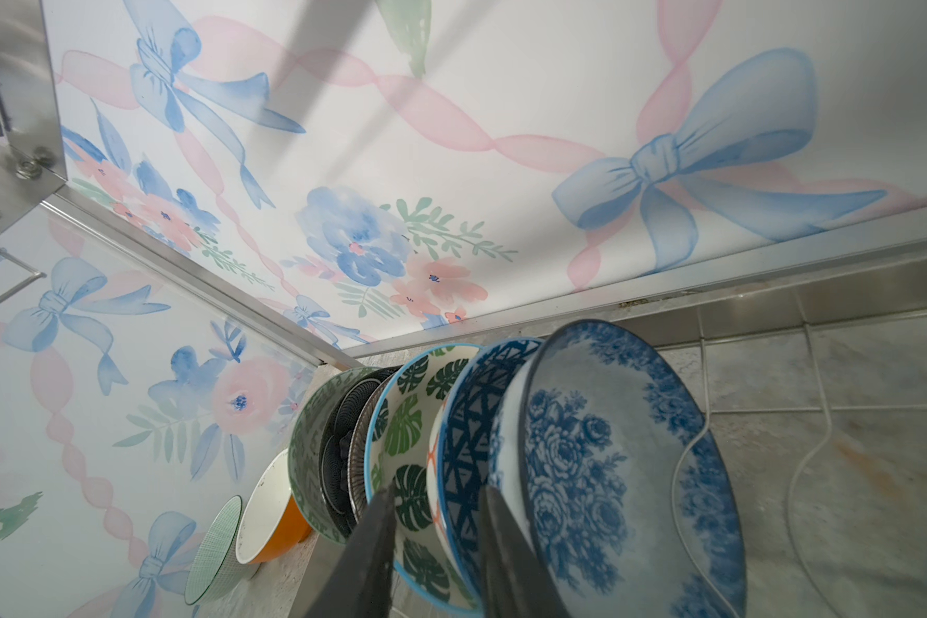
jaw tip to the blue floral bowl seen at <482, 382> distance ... 2.7 in
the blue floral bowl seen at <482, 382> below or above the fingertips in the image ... above
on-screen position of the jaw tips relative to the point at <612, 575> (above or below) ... above
